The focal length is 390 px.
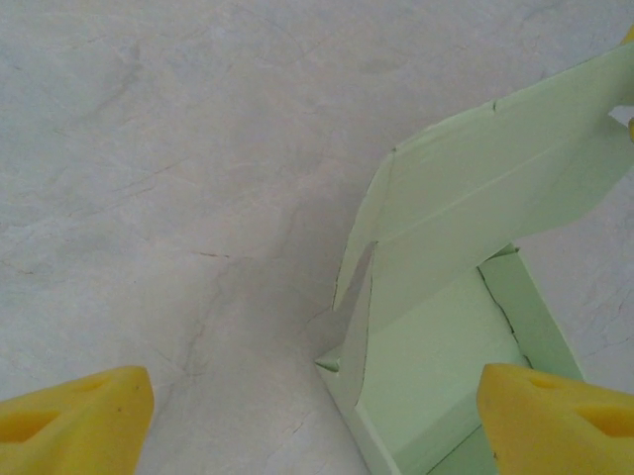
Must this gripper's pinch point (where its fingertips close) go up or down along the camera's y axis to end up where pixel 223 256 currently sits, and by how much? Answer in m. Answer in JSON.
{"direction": "up", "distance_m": 0.024}

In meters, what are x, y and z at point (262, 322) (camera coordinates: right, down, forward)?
(-0.030, 0.050, 0.234)

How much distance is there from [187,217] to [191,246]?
18mm

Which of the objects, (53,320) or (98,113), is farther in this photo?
(98,113)

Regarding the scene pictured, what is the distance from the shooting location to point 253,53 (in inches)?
10.53

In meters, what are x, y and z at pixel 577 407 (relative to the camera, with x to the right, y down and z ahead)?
(0.047, 0.030, 0.068)

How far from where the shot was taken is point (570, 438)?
0.205ft

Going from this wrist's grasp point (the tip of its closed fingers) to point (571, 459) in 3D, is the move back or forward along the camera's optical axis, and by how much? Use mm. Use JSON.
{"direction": "back", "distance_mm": 30}

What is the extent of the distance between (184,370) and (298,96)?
0.19 m

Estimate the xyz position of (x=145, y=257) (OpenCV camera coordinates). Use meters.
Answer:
(-0.094, 0.011, 0.220)

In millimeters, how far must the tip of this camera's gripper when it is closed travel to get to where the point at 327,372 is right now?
147

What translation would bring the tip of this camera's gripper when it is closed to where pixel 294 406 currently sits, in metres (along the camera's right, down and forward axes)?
(-0.011, 0.064, 0.138)

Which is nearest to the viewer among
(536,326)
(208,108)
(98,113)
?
(98,113)

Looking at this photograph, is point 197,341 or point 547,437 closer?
point 547,437

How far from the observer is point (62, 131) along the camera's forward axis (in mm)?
219

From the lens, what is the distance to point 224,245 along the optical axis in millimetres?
236

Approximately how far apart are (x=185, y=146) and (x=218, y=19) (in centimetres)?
9.8

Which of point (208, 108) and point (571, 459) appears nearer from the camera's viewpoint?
point (571, 459)

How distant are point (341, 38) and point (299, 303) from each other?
0.663 ft

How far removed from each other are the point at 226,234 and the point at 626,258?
35.4 cm

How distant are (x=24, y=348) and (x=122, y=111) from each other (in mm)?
141

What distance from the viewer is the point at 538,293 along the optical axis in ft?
0.86

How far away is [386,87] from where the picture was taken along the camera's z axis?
0.981 ft

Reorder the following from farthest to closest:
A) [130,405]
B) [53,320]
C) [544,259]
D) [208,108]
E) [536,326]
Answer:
[544,259] → [536,326] → [208,108] → [53,320] → [130,405]

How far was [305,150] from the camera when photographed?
0.873 ft

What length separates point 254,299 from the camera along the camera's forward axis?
0.771 feet

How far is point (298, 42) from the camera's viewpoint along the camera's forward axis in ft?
0.92
